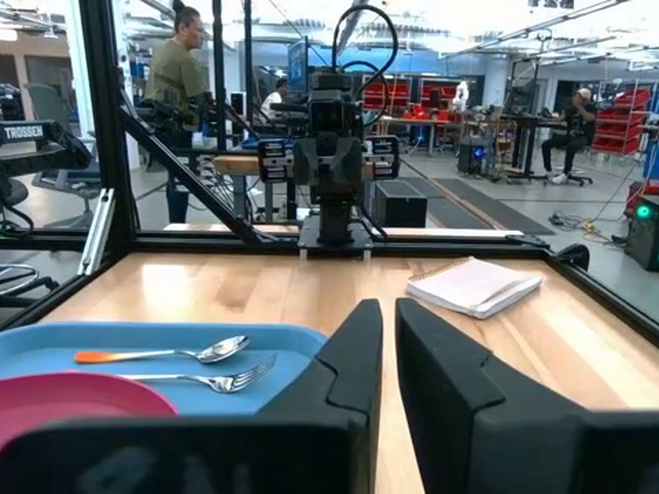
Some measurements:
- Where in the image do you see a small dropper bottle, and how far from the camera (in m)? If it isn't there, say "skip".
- skip
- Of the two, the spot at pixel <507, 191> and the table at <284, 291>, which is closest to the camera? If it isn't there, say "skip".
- the table at <284, 291>
